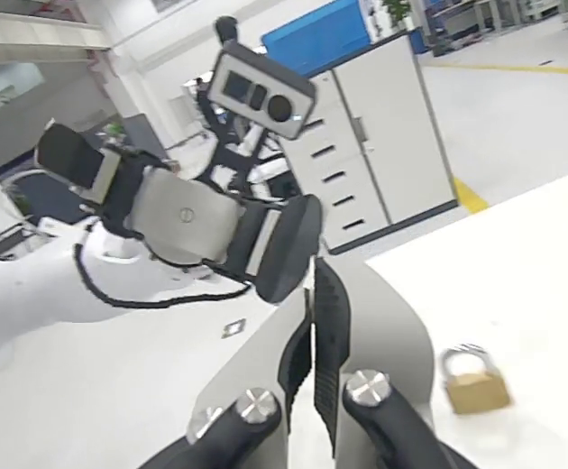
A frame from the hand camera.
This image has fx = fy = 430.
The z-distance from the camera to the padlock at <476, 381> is 30 centimeters.
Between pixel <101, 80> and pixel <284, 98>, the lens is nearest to pixel <284, 98>.
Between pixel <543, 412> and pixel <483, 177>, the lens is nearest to pixel <543, 412>.
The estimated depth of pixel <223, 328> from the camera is 232 centimeters.
